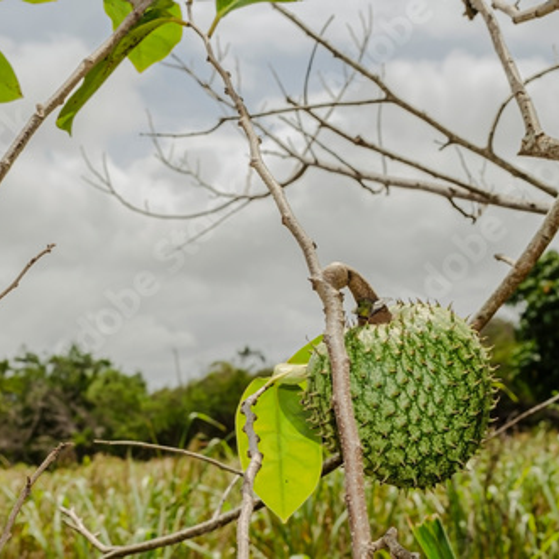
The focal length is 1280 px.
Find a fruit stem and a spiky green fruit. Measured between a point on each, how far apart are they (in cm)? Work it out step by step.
Fruit stem: at (360, 293), depth ~ 99.1 cm
Spiky green fruit: at (409, 394), depth ~ 97.6 cm
Difference across the image ~ 8.5 cm
Depth difference = 99.1 - 97.6 = 1.5 cm
Distance = sqrt(difference across the image**2 + depth difference**2) = sqrt(8.5**2 + 1.5**2) = 8.6 cm
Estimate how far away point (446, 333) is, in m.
1.028
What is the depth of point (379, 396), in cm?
97.8
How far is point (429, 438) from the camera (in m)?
0.980
